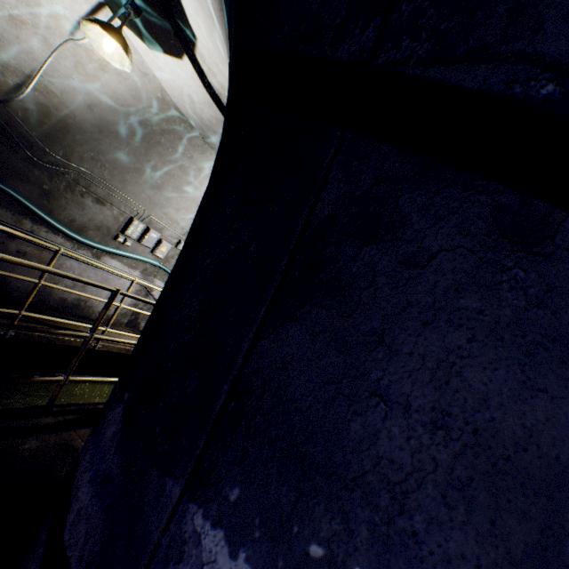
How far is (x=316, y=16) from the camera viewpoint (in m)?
0.69

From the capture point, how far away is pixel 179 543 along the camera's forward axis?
54 cm

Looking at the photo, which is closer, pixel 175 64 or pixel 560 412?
pixel 560 412

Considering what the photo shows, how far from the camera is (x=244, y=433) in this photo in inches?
21.4

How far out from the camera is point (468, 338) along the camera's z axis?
469 mm

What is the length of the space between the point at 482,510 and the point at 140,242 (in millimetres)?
6702

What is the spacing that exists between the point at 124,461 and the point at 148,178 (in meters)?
5.83

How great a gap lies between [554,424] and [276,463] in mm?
452

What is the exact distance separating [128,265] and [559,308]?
692cm

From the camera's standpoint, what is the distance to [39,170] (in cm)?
440

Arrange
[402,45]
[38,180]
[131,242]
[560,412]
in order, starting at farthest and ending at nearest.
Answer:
[131,242]
[38,180]
[402,45]
[560,412]

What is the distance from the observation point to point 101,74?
378 cm

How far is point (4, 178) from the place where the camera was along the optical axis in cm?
411

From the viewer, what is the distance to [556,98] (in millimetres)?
463

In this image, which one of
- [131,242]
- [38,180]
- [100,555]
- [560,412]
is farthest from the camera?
[131,242]

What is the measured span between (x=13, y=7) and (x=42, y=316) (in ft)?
11.7

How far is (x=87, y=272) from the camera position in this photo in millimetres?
5613

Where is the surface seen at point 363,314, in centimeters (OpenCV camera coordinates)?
(14, 5, 51)

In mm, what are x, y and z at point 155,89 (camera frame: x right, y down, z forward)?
(-1813, -2734, 3986)

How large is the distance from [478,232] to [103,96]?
5304 millimetres

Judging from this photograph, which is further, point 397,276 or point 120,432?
point 120,432

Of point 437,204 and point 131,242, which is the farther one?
point 131,242

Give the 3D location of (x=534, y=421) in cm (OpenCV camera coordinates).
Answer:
(40, 22, 45)
